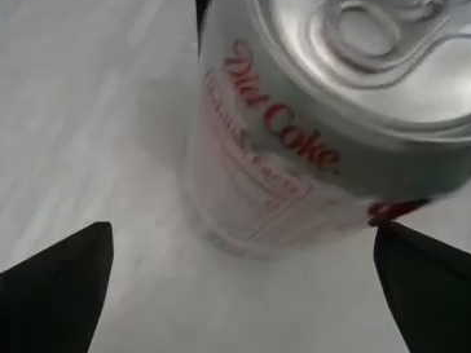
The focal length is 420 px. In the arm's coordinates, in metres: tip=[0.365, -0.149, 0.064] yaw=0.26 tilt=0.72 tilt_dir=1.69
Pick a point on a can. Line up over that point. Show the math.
Can: pixel (366, 83)
Where the gripper would land: (205, 270)
Offset right in the picture ≈ 0.013 m
Offset up in the picture ≈ 0.017 m
Picture right, in the arm's axes = (cos(yaw), sin(yaw)) = (cos(0.26), sin(0.26)) = (0.966, 0.257)
Picture up, in the arm's axes = (-sin(yaw), cos(yaw)) = (-0.257, 0.966)
Move = offset right · picture right + offset up · picture up = 0.013 · (0.966, 0.257) + 0.017 · (-0.257, 0.966) = (0.008, 0.020) m
Goal = tip + move = (0.365, -0.149) + (0.008, 0.020) = (0.373, -0.129) m
Length of the move = √(0.008² + 0.020²) = 0.022 m
Lined up already (within 0.02 m)? 0.022 ≥ 0.02, so no
